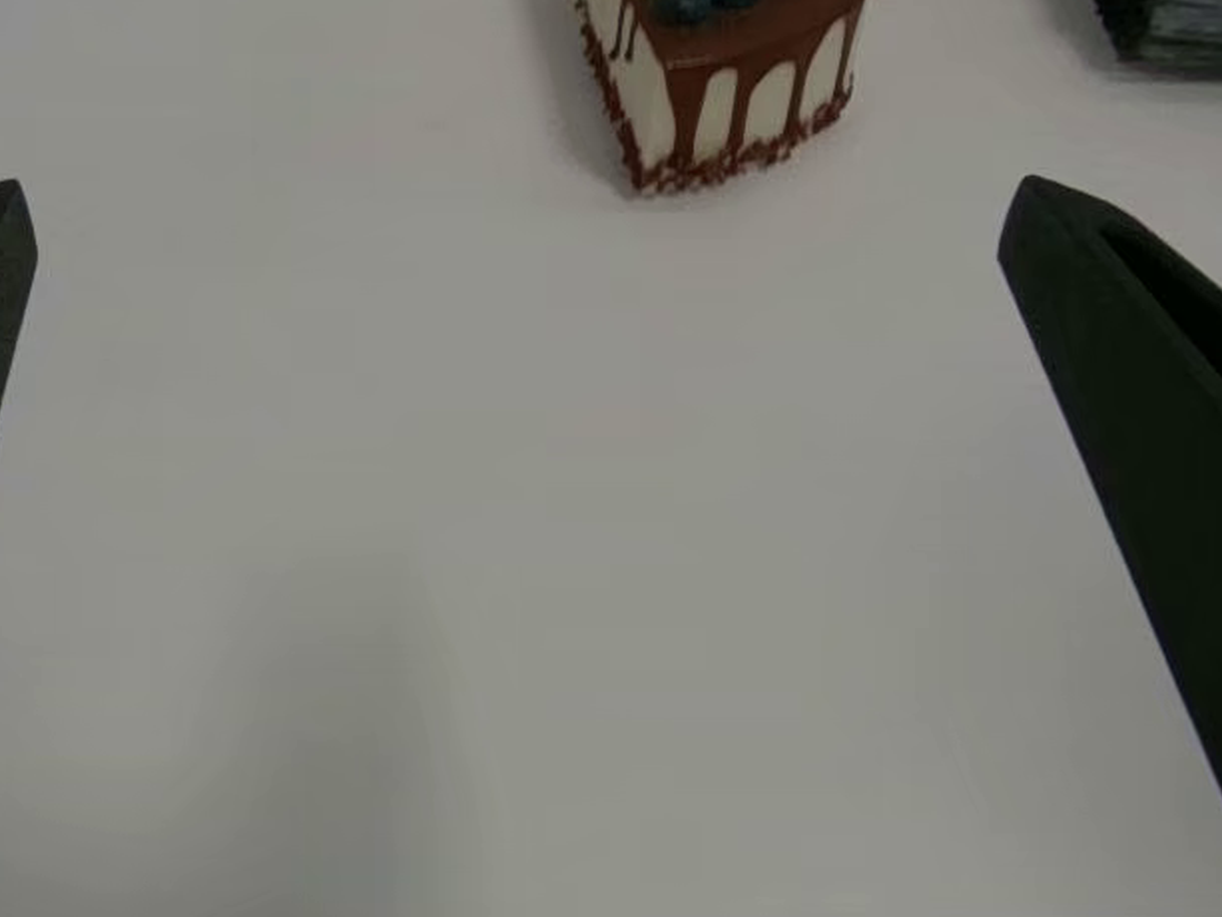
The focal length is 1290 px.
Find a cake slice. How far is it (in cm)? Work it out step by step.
Position in the image: (724, 18)
Edges: (582, 30), (852, 71)
Apparent span = sqrt((852 - 582)**2 + (71 - 30)**2) = 273 px
Actual span ~ 7.5 cm
Distance from the camera = focal length * actual span / apparent span = 1290 * 7.5 / 273 = 35.4 cm
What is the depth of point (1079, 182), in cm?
35.0
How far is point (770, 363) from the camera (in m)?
0.311
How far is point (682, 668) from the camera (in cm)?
26.1
